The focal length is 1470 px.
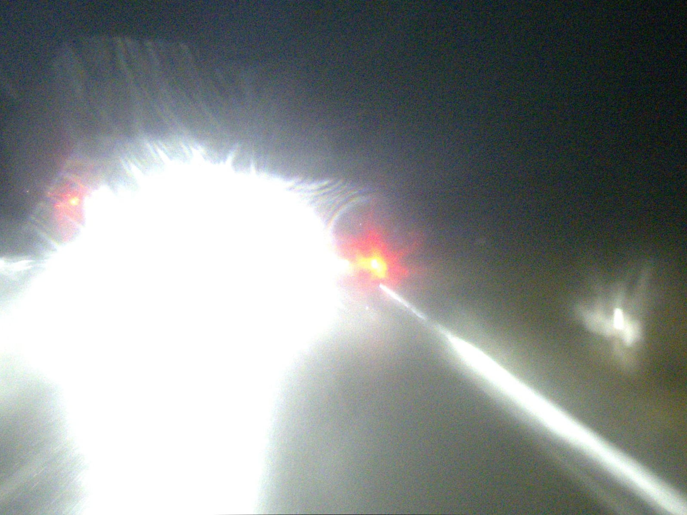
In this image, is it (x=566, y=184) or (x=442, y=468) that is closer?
(x=442, y=468)

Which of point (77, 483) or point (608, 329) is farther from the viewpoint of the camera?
point (608, 329)

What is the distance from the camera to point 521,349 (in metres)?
16.5

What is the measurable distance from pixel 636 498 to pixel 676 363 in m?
4.11

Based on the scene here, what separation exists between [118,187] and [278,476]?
5610 cm

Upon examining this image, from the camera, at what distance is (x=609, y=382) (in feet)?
40.6

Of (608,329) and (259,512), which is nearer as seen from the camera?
(259,512)

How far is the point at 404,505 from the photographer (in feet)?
26.7

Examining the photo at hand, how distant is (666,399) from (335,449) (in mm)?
2346

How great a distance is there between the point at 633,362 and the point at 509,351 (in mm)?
5325

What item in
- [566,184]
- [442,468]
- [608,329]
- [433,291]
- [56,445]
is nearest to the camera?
[442,468]

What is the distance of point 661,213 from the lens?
23.9 m

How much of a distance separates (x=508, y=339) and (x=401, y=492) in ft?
30.4

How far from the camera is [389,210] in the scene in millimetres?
27388

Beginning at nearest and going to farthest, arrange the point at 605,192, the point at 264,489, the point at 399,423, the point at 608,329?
1. the point at 264,489
2. the point at 399,423
3. the point at 608,329
4. the point at 605,192

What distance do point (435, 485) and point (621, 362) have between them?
12.5 ft

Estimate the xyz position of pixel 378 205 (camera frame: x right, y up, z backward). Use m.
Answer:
(0.66, 0.96, -27.35)

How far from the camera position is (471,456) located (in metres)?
9.85

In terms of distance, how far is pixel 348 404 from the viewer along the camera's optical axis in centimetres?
1277

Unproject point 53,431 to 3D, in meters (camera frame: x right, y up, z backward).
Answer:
(-2.07, -1.23, -10.46)

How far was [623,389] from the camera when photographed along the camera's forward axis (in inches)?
480

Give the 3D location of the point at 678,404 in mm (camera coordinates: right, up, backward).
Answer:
(2286, -1000, -10071)

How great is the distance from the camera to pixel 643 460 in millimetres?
9095
